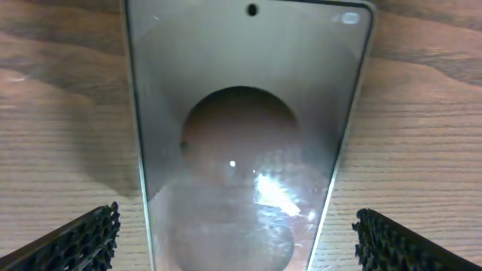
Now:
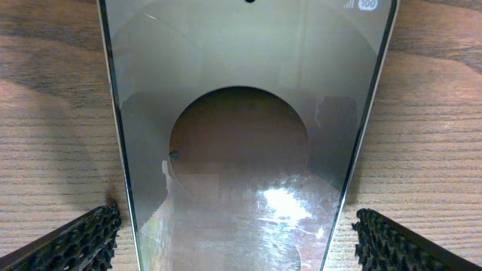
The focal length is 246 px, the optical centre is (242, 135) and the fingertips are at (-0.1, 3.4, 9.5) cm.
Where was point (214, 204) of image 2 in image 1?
[217, 189]
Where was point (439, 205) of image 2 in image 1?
[416, 193]
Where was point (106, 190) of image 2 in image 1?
[122, 179]
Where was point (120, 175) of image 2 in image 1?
[134, 165]
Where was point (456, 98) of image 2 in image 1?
[429, 97]
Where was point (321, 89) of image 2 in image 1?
[312, 90]
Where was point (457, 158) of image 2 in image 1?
[431, 150]
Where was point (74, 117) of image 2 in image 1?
[96, 113]
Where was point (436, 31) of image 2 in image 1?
[409, 41]
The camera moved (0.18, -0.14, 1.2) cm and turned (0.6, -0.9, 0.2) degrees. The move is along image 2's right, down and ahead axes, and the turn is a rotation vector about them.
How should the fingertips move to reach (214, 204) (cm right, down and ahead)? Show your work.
Match in image 1: (217, 189)
Lens distortion: small
With the camera's turn undone = (217, 189) rotated by (-0.6, 0.9, -0.2) degrees = (221, 192)
Disparity in y = 192 − 204 = -12 px
Pixels from centre = 192 − 135 = 57 px
Depth = (focal length × move down − pixels from centre × move ahead) ÷ disparity = (246 × (-0.14) − 57 × 1.2) ÷ (-12) = (-34.44 − 68.4) ÷ (-12) = -102.84 ÷ (-12) = 8.6 cm
Right of the camera = (x − centre x) × depth ÷ focal length = (214 − 242) × 8.6 ÷ 246 = -1.0 cm
Down from the camera = (y − centre y) × depth ÷ focal length = (204 − 135) × 8.6 ÷ 246 = 2.4 cm
From the fingertips = (right, down, depth) − fingertips = (-1.0, 2.4, 8.6) − (-0.1, 3.4, 9.5) = (-0.9, -1.0, -0.9) cm
Between the fingers? maybe
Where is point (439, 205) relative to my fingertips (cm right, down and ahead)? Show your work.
Match in image 1: (416, 193)
Lens distortion: small
With the camera's turn undone = (416, 193) rotated by (-0.6, 0.9, -0.2) degrees = (423, 196)
Disparity in x = 423 − 439 = -16 px
Pixels from centre = 423 − 242 = 181 px
Depth = (focal length × move right − pixels from centre × move ahead) ÷ disparity = (246 × 0.18 − 181 × 1.2) ÷ (-16) = (44.28 − 217.2) ÷ (-16) = -172.92 ÷ (-16) = 10.8 cm
Right of the camera ≈ 8.8 cm
Down from the camera ≈ 3.1 cm
From the fingertips = (right, down, depth) − fingertips = (8.8, 3.1, 10.8) − (-0.1, 3.4, 9.5) = (8.9, -0.3, 1.3) cm
Between the fingers? no
